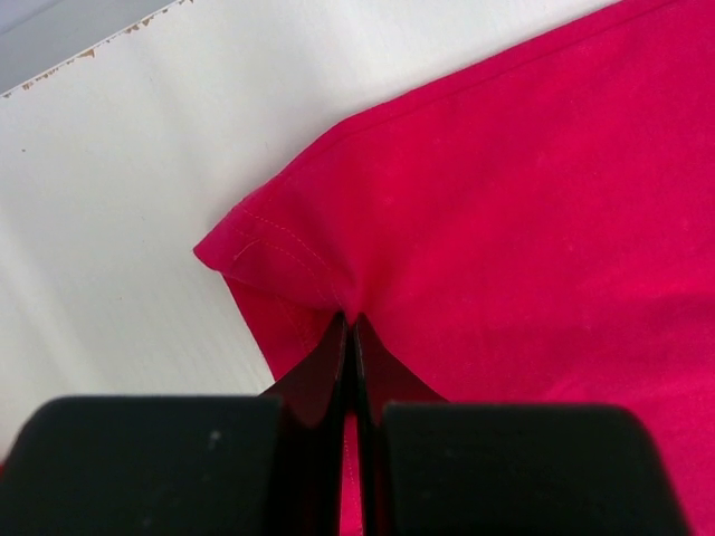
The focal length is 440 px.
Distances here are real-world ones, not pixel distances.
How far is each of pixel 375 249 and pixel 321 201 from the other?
24 millimetres

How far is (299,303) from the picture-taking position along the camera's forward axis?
0.505ft

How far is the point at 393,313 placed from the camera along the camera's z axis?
5.91 inches

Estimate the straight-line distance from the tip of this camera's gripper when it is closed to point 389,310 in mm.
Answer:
15

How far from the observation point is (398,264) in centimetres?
14.9

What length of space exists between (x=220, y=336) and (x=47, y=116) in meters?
0.098

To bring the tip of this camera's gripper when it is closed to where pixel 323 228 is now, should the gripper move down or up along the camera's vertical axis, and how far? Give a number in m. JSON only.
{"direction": "up", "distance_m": 0.032}

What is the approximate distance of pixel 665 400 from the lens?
5.90 inches

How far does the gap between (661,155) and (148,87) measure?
174mm

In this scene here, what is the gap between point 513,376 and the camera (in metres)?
0.152

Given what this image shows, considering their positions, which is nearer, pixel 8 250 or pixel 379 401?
pixel 379 401

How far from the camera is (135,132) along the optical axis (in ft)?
0.499

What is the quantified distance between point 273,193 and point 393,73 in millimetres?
57

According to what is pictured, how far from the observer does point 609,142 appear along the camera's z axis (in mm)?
143

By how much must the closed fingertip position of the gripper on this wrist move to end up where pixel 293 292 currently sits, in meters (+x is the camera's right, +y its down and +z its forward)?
(-0.019, -0.011, 0.004)

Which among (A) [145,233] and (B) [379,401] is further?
(A) [145,233]

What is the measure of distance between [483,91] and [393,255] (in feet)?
0.202

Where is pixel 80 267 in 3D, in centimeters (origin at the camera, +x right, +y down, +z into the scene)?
(-10.1, -0.1, 15.8)

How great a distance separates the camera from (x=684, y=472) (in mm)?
154

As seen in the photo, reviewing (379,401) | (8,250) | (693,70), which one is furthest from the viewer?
(8,250)

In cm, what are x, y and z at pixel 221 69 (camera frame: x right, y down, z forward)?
(-4.7, -6.8, 14.8)

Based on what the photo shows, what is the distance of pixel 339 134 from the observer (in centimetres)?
14.7

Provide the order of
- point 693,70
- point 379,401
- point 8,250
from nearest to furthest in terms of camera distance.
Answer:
point 379,401
point 693,70
point 8,250

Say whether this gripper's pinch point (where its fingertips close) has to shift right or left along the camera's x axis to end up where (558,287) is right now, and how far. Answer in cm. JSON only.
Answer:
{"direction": "right", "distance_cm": 7.1}

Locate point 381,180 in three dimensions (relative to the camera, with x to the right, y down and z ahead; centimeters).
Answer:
(0.8, -3.0, 14.8)

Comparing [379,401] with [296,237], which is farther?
[296,237]

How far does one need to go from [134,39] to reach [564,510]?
0.582ft
